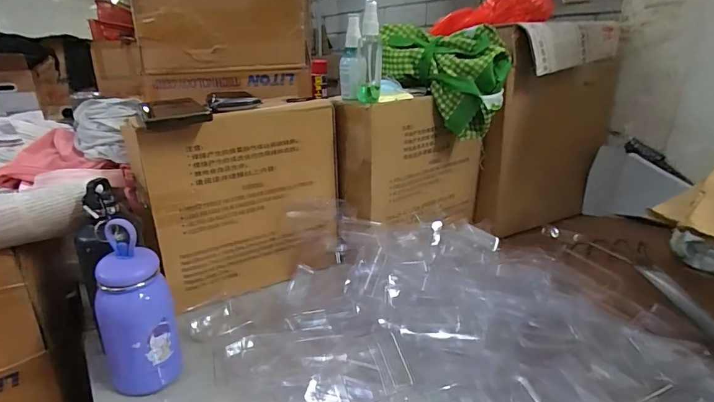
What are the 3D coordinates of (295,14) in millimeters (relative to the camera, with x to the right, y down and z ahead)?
(-116, -351, 768)

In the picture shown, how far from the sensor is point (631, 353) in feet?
1.749

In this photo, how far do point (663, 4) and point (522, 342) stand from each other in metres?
0.755

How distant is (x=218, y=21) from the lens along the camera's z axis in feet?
2.472

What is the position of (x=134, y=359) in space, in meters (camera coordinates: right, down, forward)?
(-0.235, 0.167, 0.418)

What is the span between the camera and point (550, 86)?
2.650 feet

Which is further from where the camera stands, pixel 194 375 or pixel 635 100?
pixel 635 100

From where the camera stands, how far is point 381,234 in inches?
22.57

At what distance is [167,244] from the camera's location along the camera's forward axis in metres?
0.543

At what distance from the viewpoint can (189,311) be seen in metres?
0.580

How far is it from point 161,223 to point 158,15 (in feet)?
1.431

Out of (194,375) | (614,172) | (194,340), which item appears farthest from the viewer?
(614,172)

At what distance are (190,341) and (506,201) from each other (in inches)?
24.56

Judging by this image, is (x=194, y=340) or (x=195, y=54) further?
(x=195, y=54)

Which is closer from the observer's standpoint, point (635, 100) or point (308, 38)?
point (308, 38)

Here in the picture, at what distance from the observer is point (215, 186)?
55.8cm

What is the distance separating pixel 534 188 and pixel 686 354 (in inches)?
16.54

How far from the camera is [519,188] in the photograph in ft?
2.802

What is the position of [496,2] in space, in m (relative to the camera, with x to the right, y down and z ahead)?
(0.246, -0.356, 0.763)

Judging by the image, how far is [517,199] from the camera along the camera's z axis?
2.810ft

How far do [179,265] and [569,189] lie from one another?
31.83 inches

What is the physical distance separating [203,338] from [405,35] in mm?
564

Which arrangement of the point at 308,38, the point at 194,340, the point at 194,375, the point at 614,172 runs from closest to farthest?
the point at 194,375
the point at 194,340
the point at 308,38
the point at 614,172
